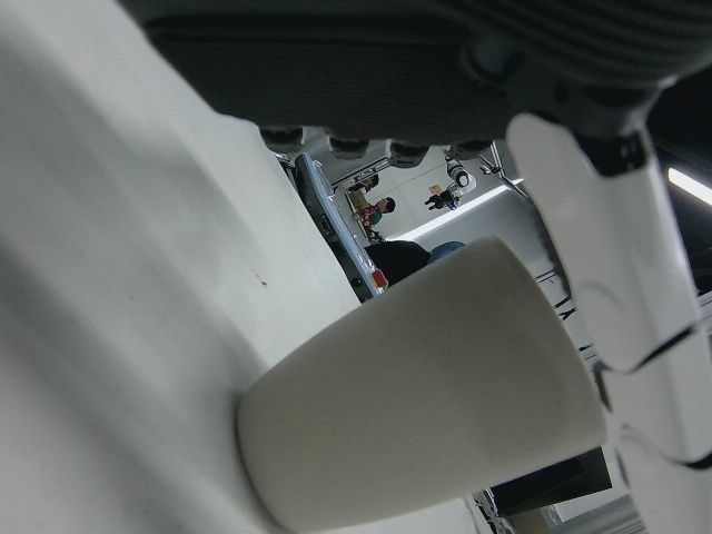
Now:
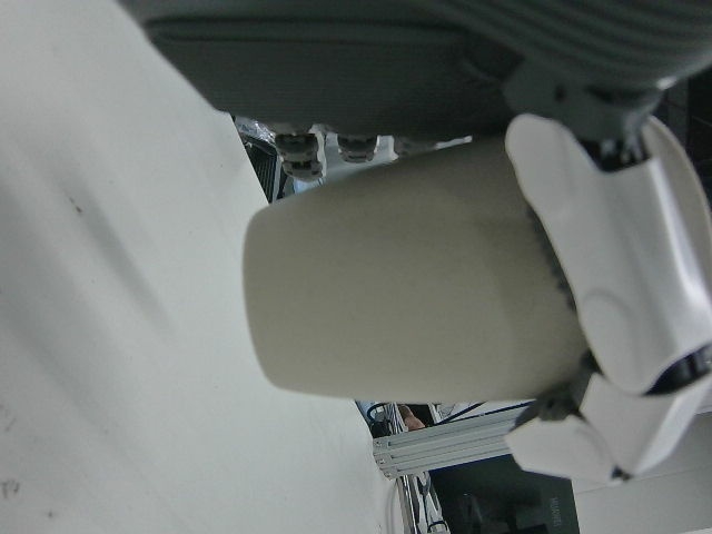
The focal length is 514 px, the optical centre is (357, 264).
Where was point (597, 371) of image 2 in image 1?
on the gripper
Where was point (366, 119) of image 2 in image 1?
on the gripper
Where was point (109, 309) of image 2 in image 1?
hidden
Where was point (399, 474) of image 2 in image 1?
hidden
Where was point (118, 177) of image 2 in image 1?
[262, 241]
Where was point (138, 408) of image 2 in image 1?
hidden
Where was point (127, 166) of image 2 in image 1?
[260, 227]
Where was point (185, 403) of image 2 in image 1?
hidden
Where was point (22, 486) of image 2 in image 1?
out of view
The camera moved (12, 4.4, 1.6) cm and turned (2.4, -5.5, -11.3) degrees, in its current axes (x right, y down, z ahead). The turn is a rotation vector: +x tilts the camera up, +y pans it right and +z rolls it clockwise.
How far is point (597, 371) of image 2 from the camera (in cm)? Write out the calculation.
In image 1: it moves with the camera, so can't triangulate
Depth ≈ 8.8 cm
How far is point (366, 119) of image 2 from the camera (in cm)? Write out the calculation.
In image 1: it moves with the camera, so can't triangulate
Depth ≈ 9.4 cm
